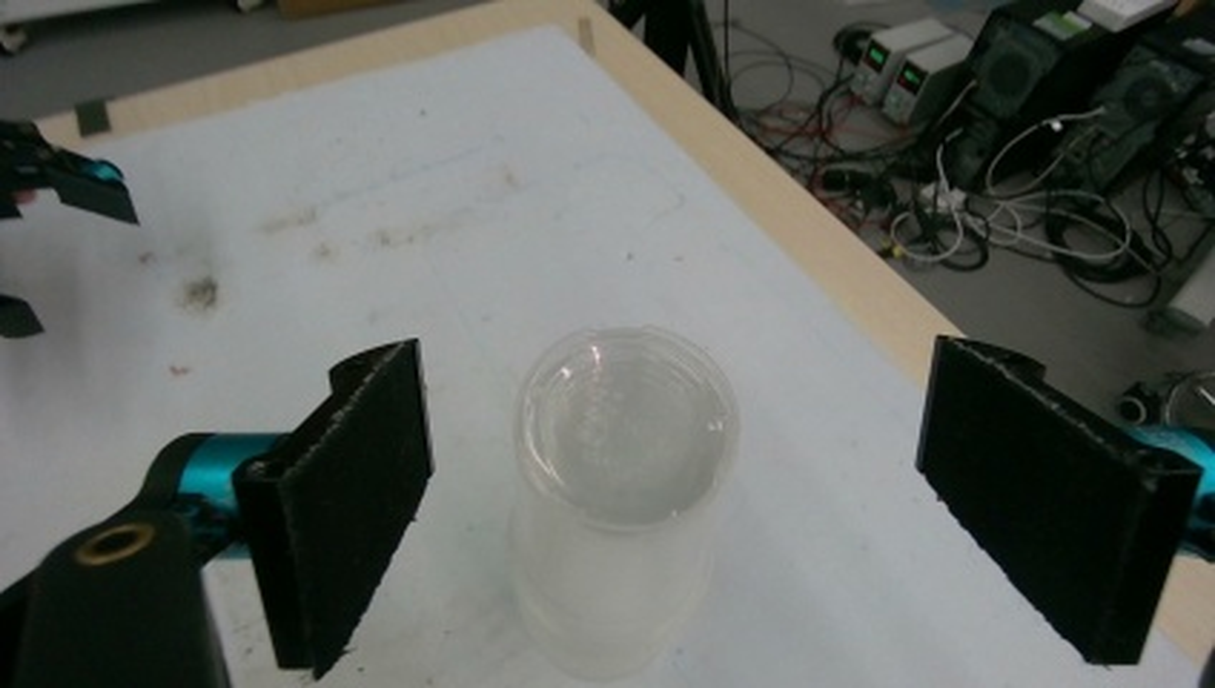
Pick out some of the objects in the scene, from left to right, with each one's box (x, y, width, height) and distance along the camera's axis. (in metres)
- white power supply: [851, 17, 103, 89], 1.568 m
- white power supply: [883, 34, 91, 92], 1.467 m
- black cable: [1043, 201, 115, 83], 1.338 m
- black cable: [1140, 169, 35, 98], 1.350 m

